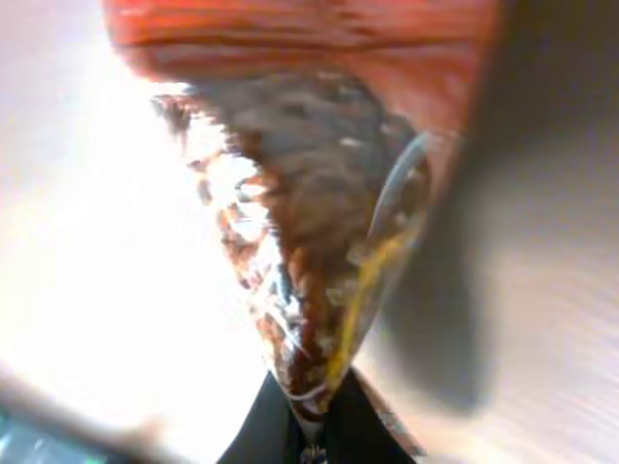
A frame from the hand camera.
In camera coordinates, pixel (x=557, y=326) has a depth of 0.118 metres.
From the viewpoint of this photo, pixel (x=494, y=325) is 0.124 metres away.
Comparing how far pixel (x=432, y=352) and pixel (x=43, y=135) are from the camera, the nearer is pixel (x=43, y=135).
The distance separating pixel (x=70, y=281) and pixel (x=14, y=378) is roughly 0.142 metres.
